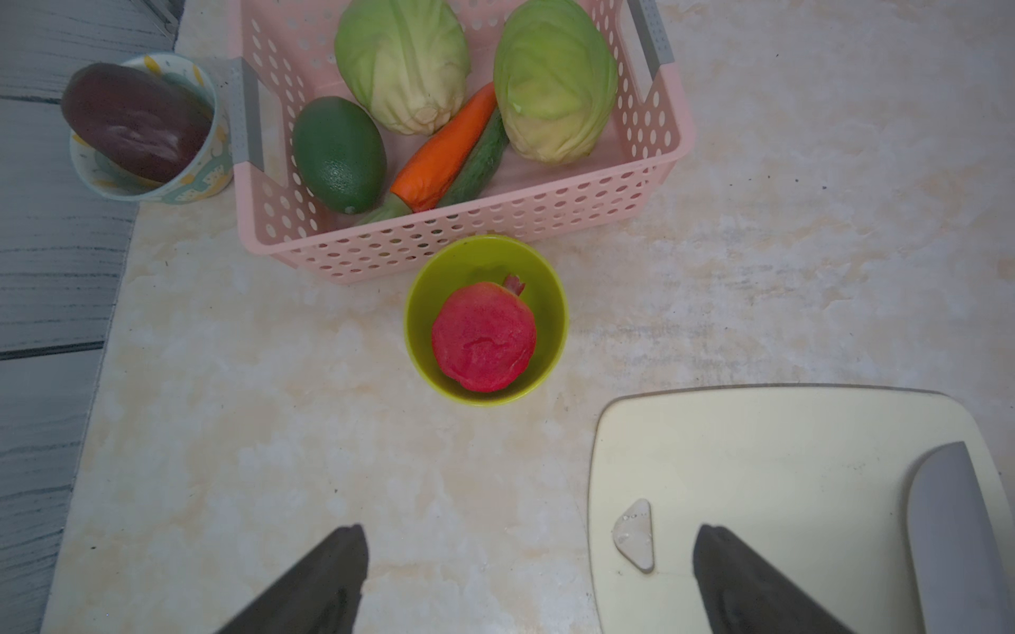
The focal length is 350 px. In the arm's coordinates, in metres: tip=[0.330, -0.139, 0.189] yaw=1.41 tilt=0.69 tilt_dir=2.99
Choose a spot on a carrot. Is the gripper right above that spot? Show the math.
Carrot: at (424, 179)
Where the gripper would land: (520, 457)
Offset right in the image: about -0.072 m
Offset up in the image: about 0.197 m
Image right, in the arm's axes = (cos(yaw), sin(yaw)) = (cos(1.41), sin(1.41)) = (0.160, 0.987)
Image up, in the arm's axes = (-sin(yaw), cos(yaw)) = (-0.987, 0.160)
Move = offset right * image right + offset up * image up = -0.072 * (0.160, 0.987) + 0.197 * (-0.987, 0.160) = (-0.206, -0.040) m
Target = tip + move = (0.330, -0.139) + (-0.206, -0.040) = (0.124, -0.179) m
Length of the move = sqrt((-0.206)^2 + (-0.040)^2) = 0.210 m
Lined up (within 0.02 m)? 0.210 >= 0.02, so no
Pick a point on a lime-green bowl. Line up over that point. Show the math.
Lime-green bowl: at (481, 258)
Where the gripper would land: (520, 457)
Offset right in the image: about -0.028 m
Offset up in the image: about 0.133 m
Image right, in the arm's axes = (cos(yaw), sin(yaw)) = (cos(1.41), sin(1.41)) = (0.160, 0.987)
Image up, in the arm's axes = (-sin(yaw), cos(yaw)) = (-0.987, 0.160)
Move = offset right * image right + offset up * image up = -0.028 * (0.160, 0.987) + 0.133 * (-0.987, 0.160) = (-0.136, -0.006) m
Target = tip + move = (0.330, -0.139) + (-0.136, -0.006) = (0.194, -0.145) m
Length of the move = sqrt((-0.136)^2 + (-0.006)^2) = 0.136 m
Lined up before the move (within 0.02 m)? 0.136 >= 0.02, so no
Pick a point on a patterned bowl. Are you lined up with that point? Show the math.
Patterned bowl: at (206, 177)
Where the gripper would land: (520, 457)
Offset right in the image: about -0.248 m
Offset up in the image: about 0.204 m
Image right, in the arm's axes = (cos(yaw), sin(yaw)) = (cos(1.41), sin(1.41)) = (0.160, 0.987)
Image up, in the arm's axes = (-sin(yaw), cos(yaw)) = (-0.987, 0.160)
Move = offset right * image right + offset up * image up = -0.248 * (0.160, 0.987) + 0.204 * (-0.987, 0.160) = (-0.241, -0.212) m
Target = tip + move = (0.330, -0.139) + (-0.241, -0.212) = (0.089, -0.351) m
Length of the move = sqrt((-0.241)^2 + (-0.212)^2) = 0.321 m
Lined up (within 0.02 m)? 0.321 >= 0.02, so no
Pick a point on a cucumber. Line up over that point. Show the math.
Cucumber: at (481, 166)
Where the gripper would land: (520, 457)
Offset right in the image: about -0.030 m
Offset up in the image: about 0.214 m
Image right, in the arm's axes = (cos(yaw), sin(yaw)) = (cos(1.41), sin(1.41)) = (0.160, 0.987)
Image up, in the arm's axes = (-sin(yaw), cos(yaw)) = (-0.987, 0.160)
Move = offset right * image right + offset up * image up = -0.030 * (0.160, 0.987) + 0.214 * (-0.987, 0.160) = (-0.216, 0.005) m
Target = tip + move = (0.330, -0.139) + (-0.216, 0.005) = (0.114, -0.134) m
Length of the move = sqrt((-0.216)^2 + 0.005^2) = 0.216 m
Lined up before the move (within 0.02 m)? 0.216 >= 0.02, so no
